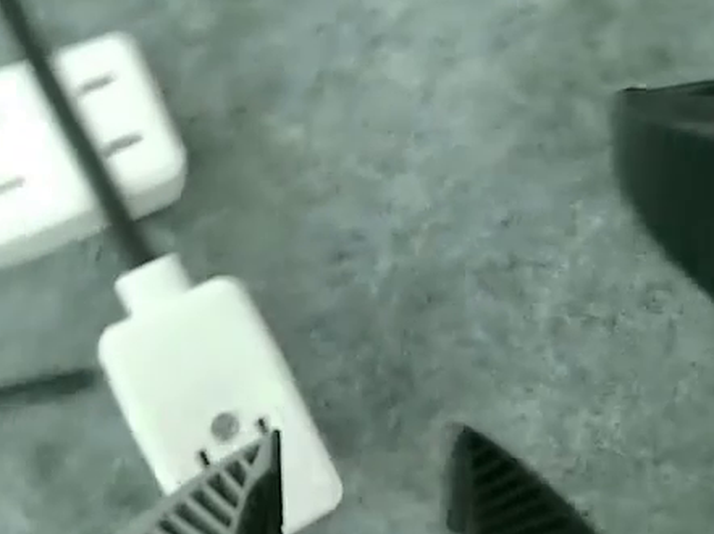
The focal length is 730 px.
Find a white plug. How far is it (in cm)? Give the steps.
Position in the image: (194, 365)
Edges: (137, 439), (286, 365)
Size in pixels = √((286 - 137)² + (439 - 365)²) = 166 px
Actual size ≈ 3.0 cm
Distance from the camera = focal length × actual size / size in pixels = 730 × 3.0 / 166 = 13.2 cm
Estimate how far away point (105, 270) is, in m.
0.16
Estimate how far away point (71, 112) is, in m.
0.14
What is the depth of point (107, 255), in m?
0.16
